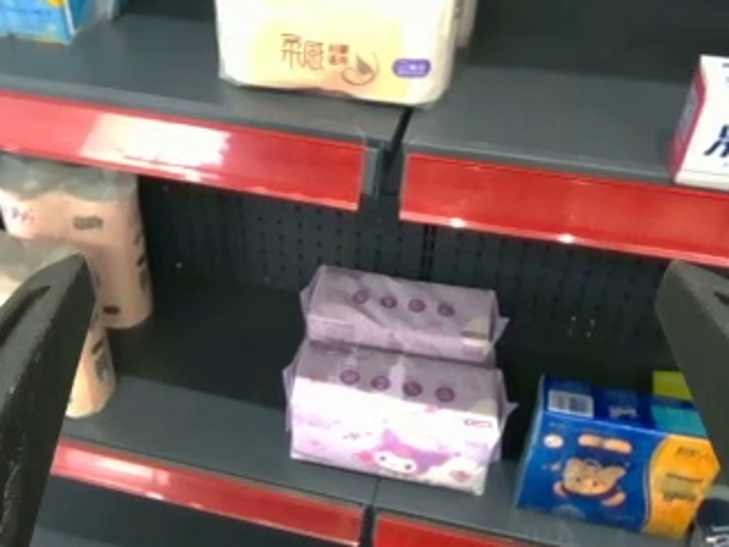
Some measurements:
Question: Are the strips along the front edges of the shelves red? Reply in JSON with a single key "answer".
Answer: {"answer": "yes"}

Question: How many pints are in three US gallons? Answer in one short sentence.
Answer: There are 24 pints in three US gallons.

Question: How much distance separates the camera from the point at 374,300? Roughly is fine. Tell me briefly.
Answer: 770mm from the camera.

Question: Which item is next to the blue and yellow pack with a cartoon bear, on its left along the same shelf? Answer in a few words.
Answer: a stack of light purple packs

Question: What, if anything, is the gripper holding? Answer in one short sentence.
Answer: The gripper isn't holding anything.

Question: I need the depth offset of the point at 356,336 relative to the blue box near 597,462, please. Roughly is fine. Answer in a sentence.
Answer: The point at 356,336 is 102mm farther back.

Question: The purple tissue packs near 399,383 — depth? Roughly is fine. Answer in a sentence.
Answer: It's about 694mm away.

